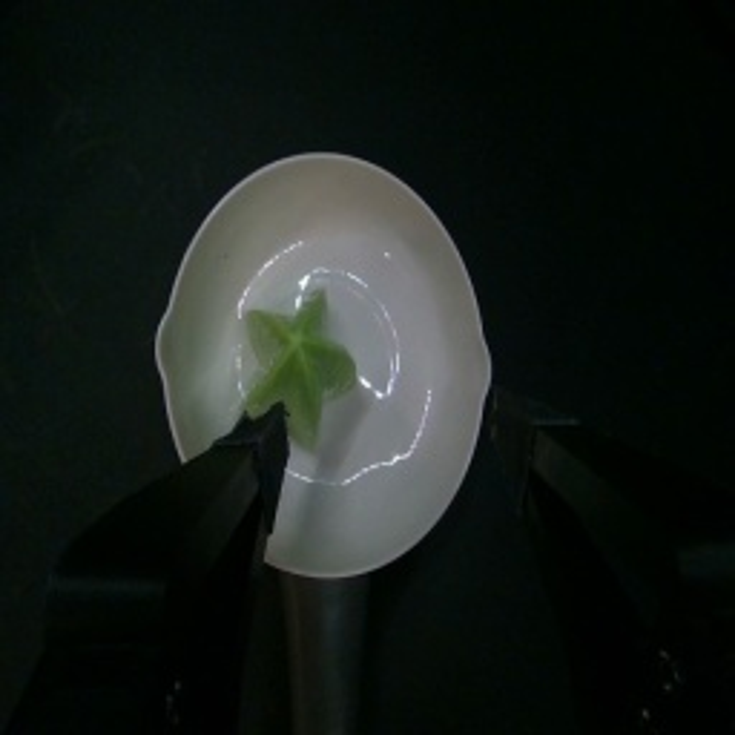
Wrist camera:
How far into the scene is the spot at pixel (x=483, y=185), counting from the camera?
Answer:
Around 8.2 inches.
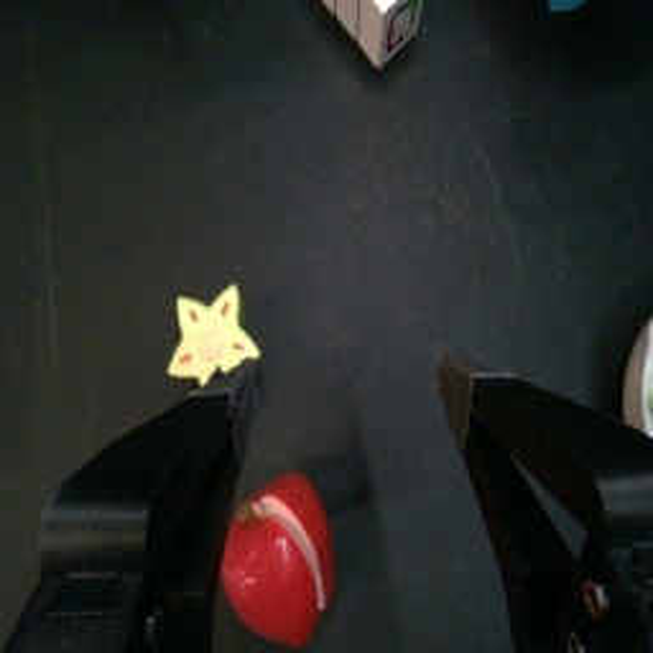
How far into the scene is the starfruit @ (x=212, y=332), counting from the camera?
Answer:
Around 8.2 inches.
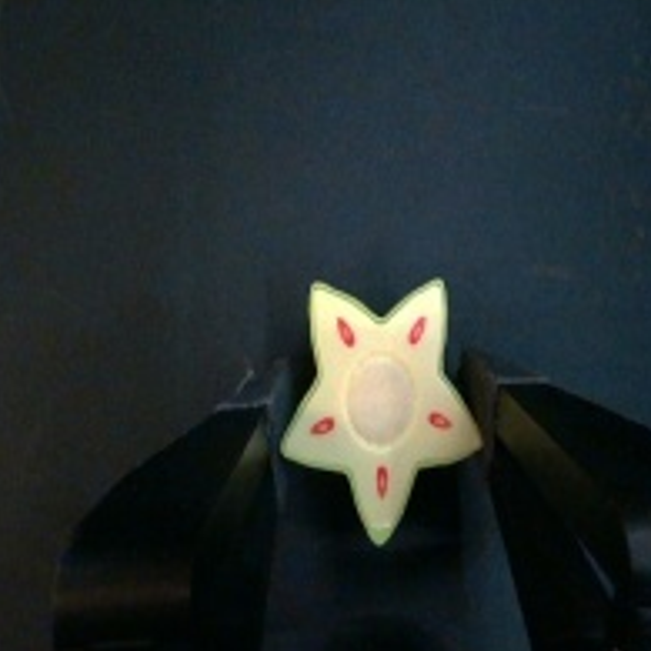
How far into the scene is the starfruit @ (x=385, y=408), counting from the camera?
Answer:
Around 4.8 inches.
